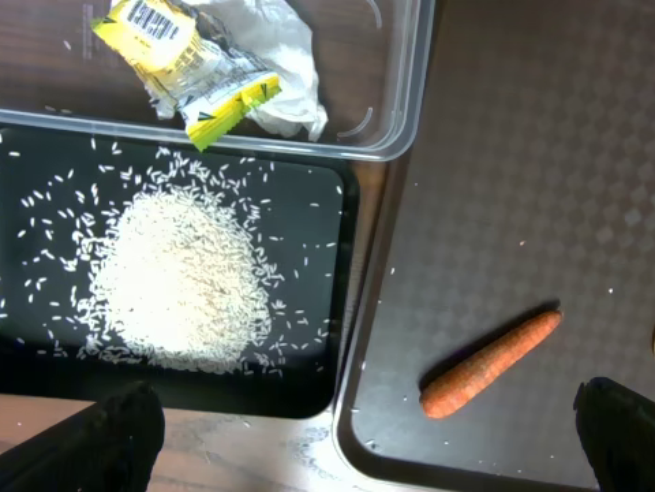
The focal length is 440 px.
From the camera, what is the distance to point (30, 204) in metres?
0.334

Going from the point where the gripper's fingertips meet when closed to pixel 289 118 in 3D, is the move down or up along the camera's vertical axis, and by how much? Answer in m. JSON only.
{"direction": "up", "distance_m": 0.117}

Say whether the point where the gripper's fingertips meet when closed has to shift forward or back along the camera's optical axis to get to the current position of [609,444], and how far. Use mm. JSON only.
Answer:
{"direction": "back", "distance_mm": 20}

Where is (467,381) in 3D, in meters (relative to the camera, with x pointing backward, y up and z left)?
(-0.325, -0.102, -0.105)

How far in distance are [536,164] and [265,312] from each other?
0.234 meters

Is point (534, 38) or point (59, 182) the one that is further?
point (59, 182)

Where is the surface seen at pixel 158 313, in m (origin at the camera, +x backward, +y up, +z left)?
(-0.347, -0.051, 0.126)

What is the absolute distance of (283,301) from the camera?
34.3cm

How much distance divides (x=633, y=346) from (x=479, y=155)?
20.5 centimetres

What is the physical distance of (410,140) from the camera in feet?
0.740

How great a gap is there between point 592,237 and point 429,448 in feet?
0.711

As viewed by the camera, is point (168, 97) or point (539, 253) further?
point (539, 253)

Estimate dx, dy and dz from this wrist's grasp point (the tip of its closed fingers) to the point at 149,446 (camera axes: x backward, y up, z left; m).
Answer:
(-0.003, -0.009, 0.045)

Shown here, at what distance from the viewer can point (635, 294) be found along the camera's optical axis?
33.4 cm

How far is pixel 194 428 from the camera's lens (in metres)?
0.366

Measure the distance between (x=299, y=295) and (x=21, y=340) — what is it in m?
0.213

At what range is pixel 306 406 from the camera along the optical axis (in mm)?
341

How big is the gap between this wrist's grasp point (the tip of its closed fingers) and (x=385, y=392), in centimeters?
27.5

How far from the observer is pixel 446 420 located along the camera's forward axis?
357 millimetres

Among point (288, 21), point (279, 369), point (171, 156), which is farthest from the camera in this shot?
point (279, 369)

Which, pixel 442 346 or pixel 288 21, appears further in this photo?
pixel 442 346

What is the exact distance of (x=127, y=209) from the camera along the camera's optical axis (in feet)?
1.092

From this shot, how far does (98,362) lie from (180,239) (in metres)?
0.118

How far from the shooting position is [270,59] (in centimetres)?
28.3

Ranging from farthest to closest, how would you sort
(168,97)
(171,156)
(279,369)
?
(279,369), (171,156), (168,97)

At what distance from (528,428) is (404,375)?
0.386ft

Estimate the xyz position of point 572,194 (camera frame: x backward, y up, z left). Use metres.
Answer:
(-0.322, 0.039, -0.187)
